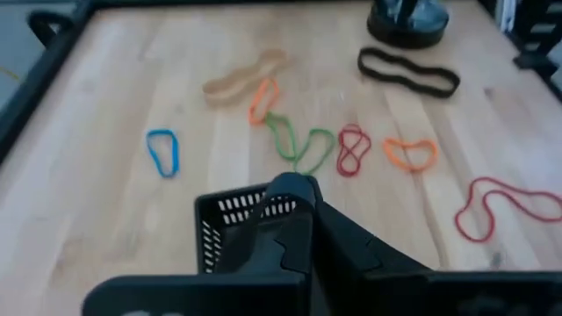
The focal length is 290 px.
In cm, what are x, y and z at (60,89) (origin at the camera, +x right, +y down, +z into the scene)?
(-31.7, -10.2, 40.0)

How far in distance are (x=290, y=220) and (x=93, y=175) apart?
32.0cm

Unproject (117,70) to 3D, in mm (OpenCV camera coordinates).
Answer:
(-248, -135, 420)

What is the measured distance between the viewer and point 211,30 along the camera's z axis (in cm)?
47.3

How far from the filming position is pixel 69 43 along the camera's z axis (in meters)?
0.448

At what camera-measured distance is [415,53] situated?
1.408ft

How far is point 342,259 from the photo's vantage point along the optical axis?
0.069 metres

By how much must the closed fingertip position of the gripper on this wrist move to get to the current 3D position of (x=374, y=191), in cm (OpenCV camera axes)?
(8.8, 1.4, 19.6)

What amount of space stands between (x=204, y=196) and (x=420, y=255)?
0.681 feet

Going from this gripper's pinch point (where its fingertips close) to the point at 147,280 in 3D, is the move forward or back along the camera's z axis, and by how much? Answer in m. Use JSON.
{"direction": "back", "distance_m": 0.075}

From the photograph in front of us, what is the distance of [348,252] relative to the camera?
2.60 inches

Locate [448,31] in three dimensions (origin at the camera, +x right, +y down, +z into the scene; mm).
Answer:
(271, -213, 462)

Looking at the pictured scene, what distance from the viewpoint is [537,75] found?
401mm

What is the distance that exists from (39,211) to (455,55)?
0.576m

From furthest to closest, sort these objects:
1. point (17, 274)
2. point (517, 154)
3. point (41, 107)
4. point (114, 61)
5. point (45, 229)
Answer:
1. point (114, 61)
2. point (41, 107)
3. point (517, 154)
4. point (45, 229)
5. point (17, 274)

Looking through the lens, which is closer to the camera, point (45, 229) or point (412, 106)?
point (45, 229)

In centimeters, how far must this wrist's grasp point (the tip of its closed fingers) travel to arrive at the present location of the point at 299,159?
22.2

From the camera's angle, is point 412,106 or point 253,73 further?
point 253,73

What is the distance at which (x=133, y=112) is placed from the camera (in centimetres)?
37.3

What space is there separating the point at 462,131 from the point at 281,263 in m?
0.368

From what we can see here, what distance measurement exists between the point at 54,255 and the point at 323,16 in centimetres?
50.1

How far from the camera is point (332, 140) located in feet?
1.127

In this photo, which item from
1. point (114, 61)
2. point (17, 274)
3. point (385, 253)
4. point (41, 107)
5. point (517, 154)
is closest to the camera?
point (385, 253)

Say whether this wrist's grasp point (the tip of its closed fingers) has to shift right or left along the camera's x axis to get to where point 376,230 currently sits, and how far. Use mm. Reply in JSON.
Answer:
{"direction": "right", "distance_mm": 82}

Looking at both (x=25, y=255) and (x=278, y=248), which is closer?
(x=278, y=248)

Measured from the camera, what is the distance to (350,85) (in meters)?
0.397

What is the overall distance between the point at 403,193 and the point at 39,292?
1.183 feet
